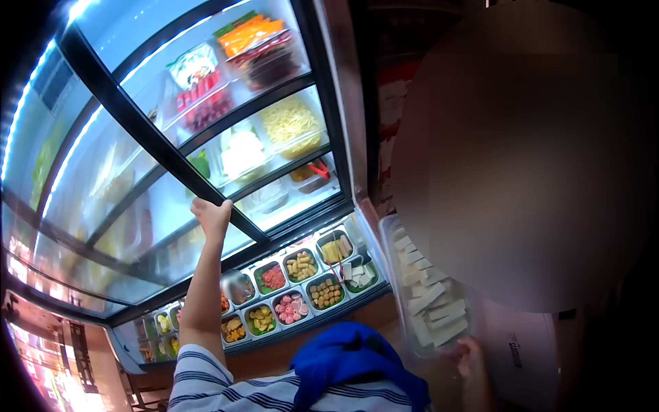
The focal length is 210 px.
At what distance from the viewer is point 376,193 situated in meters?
0.804

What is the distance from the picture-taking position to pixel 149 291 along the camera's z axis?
758 mm

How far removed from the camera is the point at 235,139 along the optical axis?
613 millimetres

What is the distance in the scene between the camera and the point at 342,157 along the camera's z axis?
548 millimetres

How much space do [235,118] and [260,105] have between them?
0.198ft

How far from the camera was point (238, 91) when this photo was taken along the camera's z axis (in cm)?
41.9

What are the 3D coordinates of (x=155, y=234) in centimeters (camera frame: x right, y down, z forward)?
(-56.3, 6.6, 61.3)

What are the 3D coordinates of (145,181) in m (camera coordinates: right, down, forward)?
(-0.397, -0.084, 0.388)

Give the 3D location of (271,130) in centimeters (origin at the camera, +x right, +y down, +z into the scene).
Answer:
(-11.2, -24.3, 56.1)

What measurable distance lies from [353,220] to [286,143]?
53.0 cm

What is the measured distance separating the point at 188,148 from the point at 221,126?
0.279 ft

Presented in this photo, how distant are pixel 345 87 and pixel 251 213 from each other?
0.568 metres

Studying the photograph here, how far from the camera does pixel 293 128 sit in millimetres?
541

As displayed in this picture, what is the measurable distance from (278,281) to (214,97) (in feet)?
2.757

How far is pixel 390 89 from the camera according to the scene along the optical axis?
0.483 metres

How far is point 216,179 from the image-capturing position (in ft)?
1.677

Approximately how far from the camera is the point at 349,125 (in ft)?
1.422
